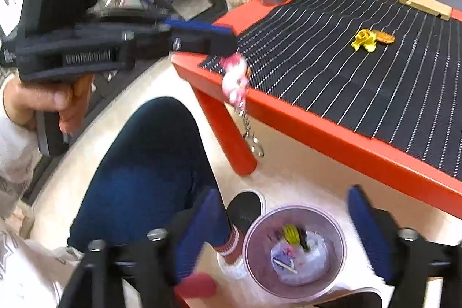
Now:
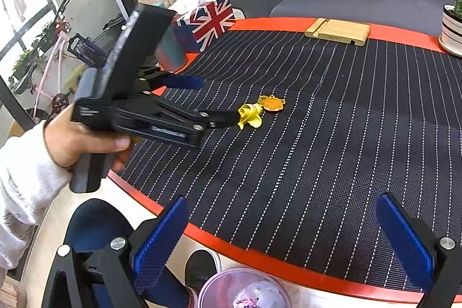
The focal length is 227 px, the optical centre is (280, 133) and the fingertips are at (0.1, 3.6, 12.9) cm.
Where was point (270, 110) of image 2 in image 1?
[381, 41]
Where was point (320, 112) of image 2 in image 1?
[422, 53]
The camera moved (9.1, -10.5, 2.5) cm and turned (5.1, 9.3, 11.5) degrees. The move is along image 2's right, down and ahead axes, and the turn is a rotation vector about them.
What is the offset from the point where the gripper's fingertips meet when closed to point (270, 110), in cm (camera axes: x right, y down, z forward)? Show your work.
Match in image 1: (381, 41)
Lens distortion: too large to triangulate
Depth ≈ 31.2 cm
Right of the camera = (x - centre x) · depth / focal length = (270 - 280) · 31.2 / 227 = -1.4 cm
Down from the camera = (y - centre y) · depth / focal length = (110 - 133) · 31.2 / 227 = -3.2 cm
From the fingertips = (right, down, depth) - fingertips = (-1.4, -3.2, 31.2) - (0.1, 3.6, 12.9) = (-1.5, -6.8, 18.3) cm
Would closing now pinch that exact spot? no
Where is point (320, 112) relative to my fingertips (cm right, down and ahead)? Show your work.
Match in image 1: (422, 53)
Lens distortion: too large to triangulate
Depth ≈ 30.6 cm
Right of the camera = (x - centre x) · depth / focal length = (320 - 280) · 30.6 / 227 = 5.4 cm
Down from the camera = (y - centre y) · depth / focal length = (112 - 133) · 30.6 / 227 = -2.8 cm
From the fingertips = (right, down, depth) - fingertips = (5.4, -2.8, 30.6) - (0.1, 3.6, 12.9) = (5.3, -6.4, 17.7) cm
Would closing now pinch that exact spot? no
